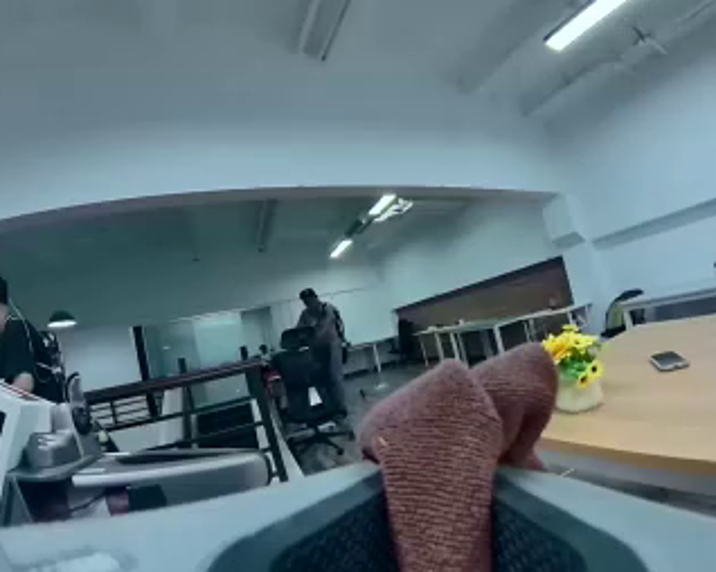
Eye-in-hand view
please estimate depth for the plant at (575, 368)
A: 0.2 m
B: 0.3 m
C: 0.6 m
C: 0.6 m
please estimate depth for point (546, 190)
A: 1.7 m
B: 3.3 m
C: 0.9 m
B: 3.3 m
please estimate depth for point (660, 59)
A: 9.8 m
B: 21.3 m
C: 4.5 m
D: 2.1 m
D: 2.1 m
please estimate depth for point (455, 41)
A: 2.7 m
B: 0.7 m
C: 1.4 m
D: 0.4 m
A: 2.7 m
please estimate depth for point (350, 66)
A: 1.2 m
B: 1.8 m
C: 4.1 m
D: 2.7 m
D: 2.7 m
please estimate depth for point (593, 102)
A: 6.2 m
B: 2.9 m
B: 2.9 m
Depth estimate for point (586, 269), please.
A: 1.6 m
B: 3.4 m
B: 3.4 m
